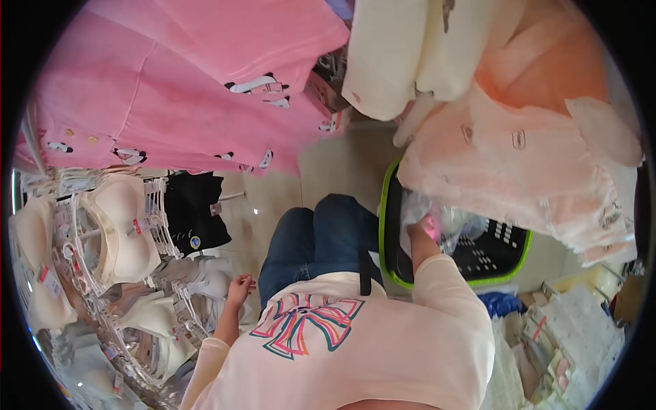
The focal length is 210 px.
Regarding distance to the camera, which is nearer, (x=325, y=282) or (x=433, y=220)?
(x=325, y=282)

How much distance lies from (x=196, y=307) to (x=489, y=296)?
1.441 metres

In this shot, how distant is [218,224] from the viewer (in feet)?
2.519

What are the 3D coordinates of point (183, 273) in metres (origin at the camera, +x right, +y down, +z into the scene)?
(-0.647, 0.264, 0.726)

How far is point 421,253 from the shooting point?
17.46 inches

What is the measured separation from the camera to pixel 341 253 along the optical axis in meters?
0.502

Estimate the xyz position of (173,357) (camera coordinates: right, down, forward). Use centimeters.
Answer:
(-53.6, 49.3, 43.0)

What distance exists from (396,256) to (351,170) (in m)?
0.511

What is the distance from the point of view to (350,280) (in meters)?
0.430

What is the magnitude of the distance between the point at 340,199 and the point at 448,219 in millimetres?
411

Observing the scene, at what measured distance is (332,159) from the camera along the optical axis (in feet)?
3.035

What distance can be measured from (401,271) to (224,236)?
682 mm

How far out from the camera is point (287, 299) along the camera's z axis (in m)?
0.326

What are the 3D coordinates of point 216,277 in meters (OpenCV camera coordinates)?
(-0.458, 0.257, 0.726)

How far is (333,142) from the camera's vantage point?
882mm

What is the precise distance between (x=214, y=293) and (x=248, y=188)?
610 mm

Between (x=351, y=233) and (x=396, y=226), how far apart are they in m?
0.120

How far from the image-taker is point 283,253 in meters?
0.542

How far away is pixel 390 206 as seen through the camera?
0.529 m
